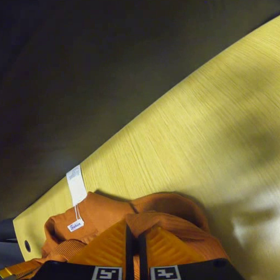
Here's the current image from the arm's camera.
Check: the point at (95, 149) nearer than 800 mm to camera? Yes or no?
yes
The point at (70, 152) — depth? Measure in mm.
It's about 276 mm away.
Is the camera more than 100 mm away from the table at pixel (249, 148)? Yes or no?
yes
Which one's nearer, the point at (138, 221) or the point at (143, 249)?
The point at (143, 249) sits closer.
